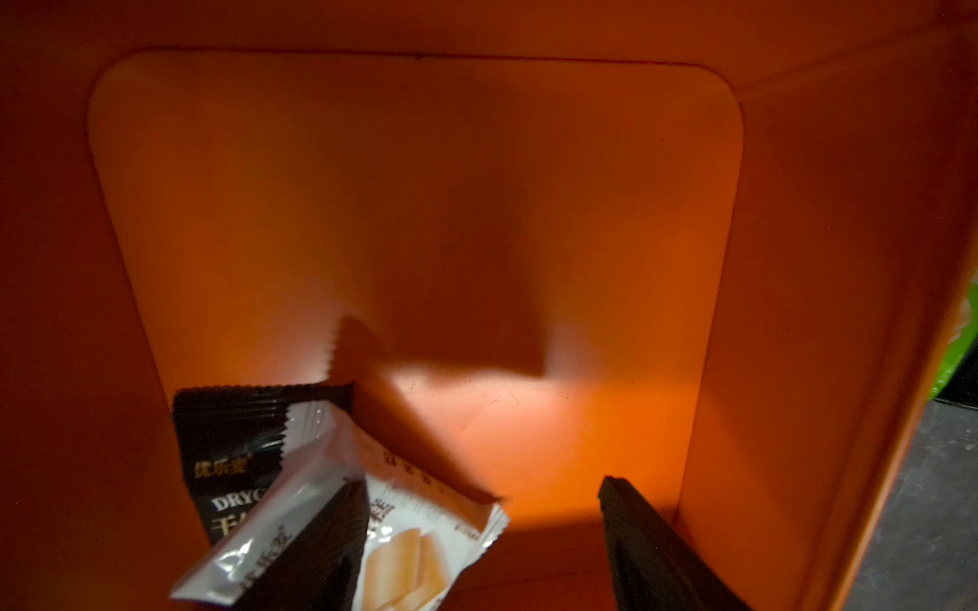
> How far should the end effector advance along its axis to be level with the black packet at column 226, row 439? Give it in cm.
1.3 centimeters
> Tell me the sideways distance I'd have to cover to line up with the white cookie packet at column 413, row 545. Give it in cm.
2.3 centimeters left
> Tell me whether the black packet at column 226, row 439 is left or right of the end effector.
Left
